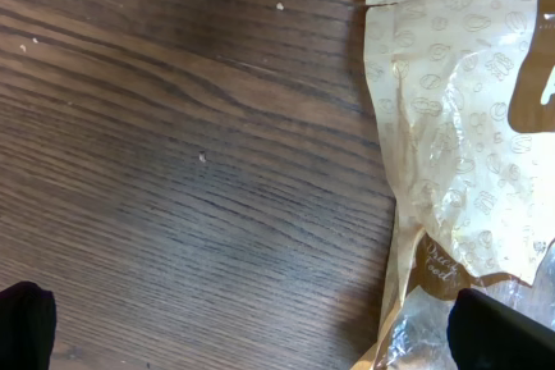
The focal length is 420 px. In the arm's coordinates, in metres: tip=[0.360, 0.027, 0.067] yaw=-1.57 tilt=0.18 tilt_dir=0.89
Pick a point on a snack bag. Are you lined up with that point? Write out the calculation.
Snack bag: pixel (510, 21)
Spot straight below the gripper: (269, 183)
Error right in the picture ≈ 0.065 m
Error up in the picture ≈ 0.063 m
Picture right, in the arm's axes = (cos(yaw), sin(yaw)) = (cos(-1.57), sin(-1.57)) = (0.001, -1.000)
Picture up, in the arm's axes = (-sin(yaw), cos(yaw)) = (1.000, 0.001)
Move = error right · picture right + error up · picture up = 0.065 · (0.001, -1.000) + 0.063 · (1.000, 0.001) = (0.063, -0.065) m
Target = tip + move = (0.360, 0.027) + (0.063, -0.065) = (0.423, -0.038) m
Length of the move = √(0.063² + (-0.065)²) = 0.091 m
Lined up (within 0.02 m)? 0.091 ≥ 0.02, so no
